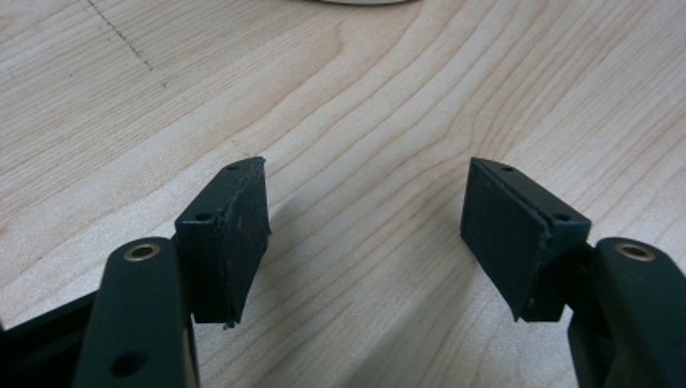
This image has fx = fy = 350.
- What's the range from the camera to pixel (316, 120)? Report lengths in inches. Roughly is fine. Write numbers in words.
- Five inches
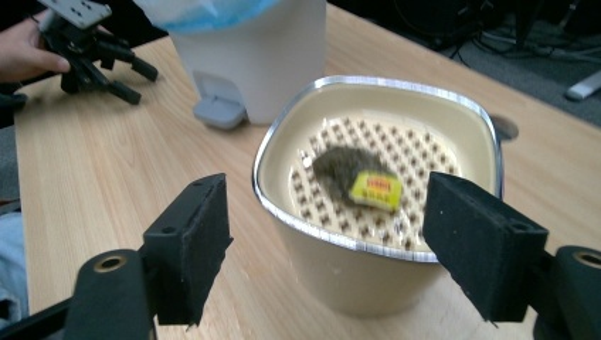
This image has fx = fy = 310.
- What's the range from the camera to pixel (554, 82)? Report lengths in inches. Roughly is fine. Write numbers in words.
- Fifty-seven inches
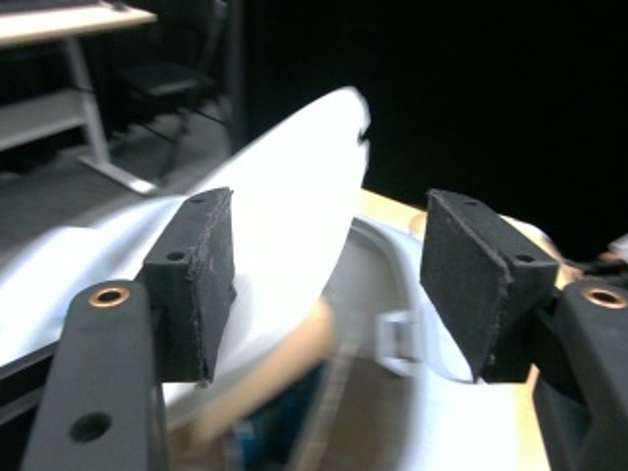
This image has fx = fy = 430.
- What's the range from the camera to pixel (114, 191)? Report lengths in inches. Roughly is fine. Write numbers in words.
- Seventy-six inches
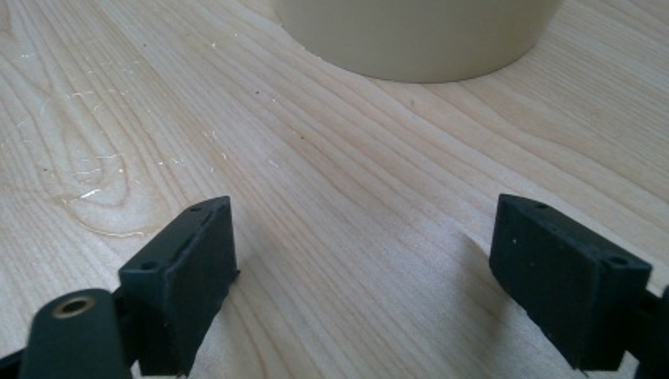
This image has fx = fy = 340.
- What's the range from the camera to pixel (336, 349)? Report lengths in inches. Roughly is fine. Write numbers in words.
- Four inches
